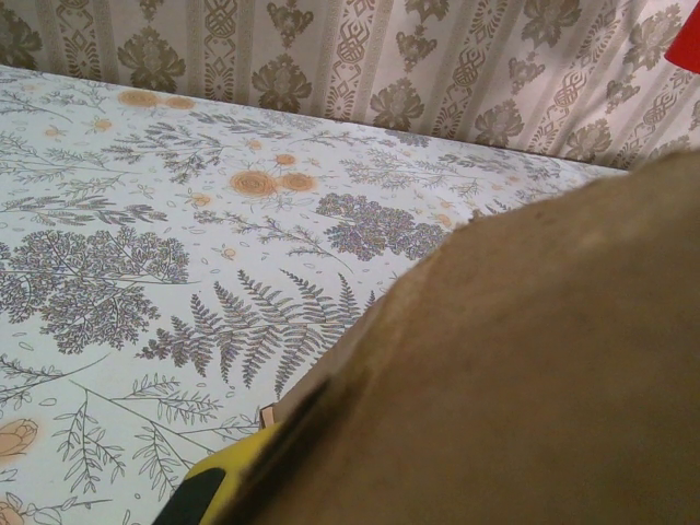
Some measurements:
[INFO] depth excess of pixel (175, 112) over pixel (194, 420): 22 centimeters
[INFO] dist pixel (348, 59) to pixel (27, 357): 42 centimeters
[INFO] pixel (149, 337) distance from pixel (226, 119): 29 centimeters
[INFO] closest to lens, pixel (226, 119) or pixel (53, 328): pixel (53, 328)
